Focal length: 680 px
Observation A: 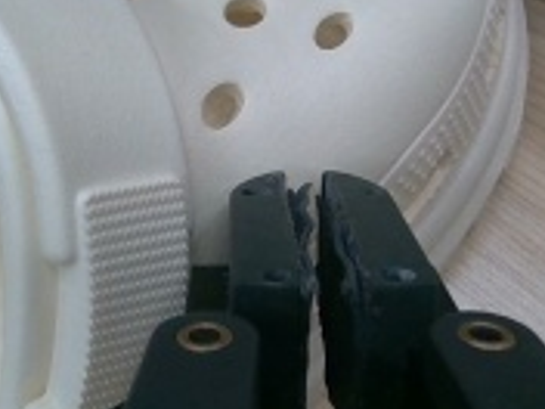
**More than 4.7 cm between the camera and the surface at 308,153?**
Yes

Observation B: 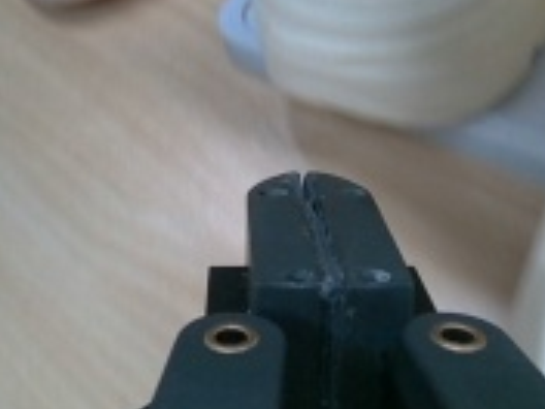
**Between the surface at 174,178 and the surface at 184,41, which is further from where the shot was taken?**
The surface at 184,41

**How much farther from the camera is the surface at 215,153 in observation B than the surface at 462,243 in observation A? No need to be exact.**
7 cm

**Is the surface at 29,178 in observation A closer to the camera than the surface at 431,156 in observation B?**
Yes

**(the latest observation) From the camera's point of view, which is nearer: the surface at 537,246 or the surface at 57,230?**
The surface at 537,246

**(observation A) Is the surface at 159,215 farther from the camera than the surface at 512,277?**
No

